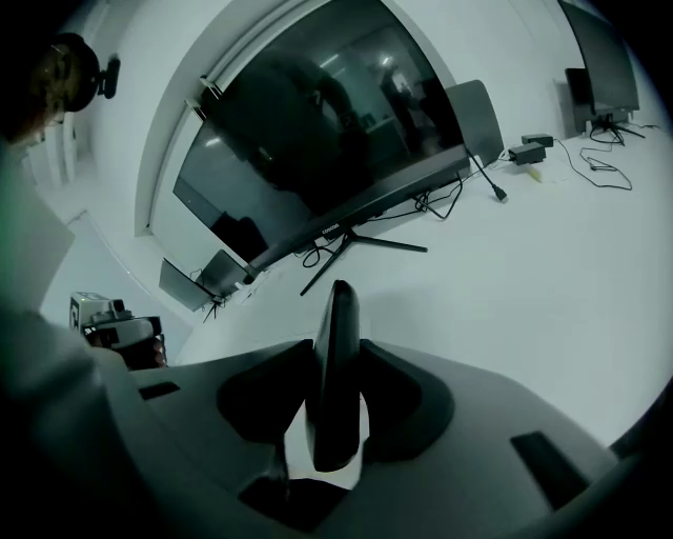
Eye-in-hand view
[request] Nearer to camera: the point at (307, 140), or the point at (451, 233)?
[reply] point at (307, 140)
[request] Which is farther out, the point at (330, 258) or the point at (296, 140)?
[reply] point at (330, 258)
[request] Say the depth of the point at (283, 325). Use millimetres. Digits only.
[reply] 377
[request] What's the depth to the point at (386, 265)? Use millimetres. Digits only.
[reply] 316
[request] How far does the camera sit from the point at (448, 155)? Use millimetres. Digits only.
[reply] 207
